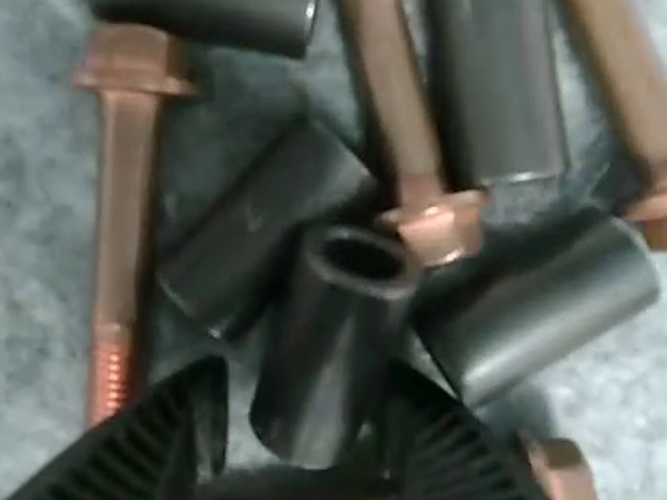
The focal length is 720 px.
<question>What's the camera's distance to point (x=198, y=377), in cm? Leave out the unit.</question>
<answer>11.2</answer>
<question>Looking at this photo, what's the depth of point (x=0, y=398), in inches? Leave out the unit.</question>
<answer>4.6</answer>
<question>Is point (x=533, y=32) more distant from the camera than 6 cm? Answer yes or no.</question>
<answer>Yes</answer>
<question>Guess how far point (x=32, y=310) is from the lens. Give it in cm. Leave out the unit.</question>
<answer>11.7</answer>
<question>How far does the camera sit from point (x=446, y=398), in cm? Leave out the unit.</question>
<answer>11.2</answer>
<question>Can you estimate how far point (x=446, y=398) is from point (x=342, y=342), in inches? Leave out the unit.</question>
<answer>0.9</answer>
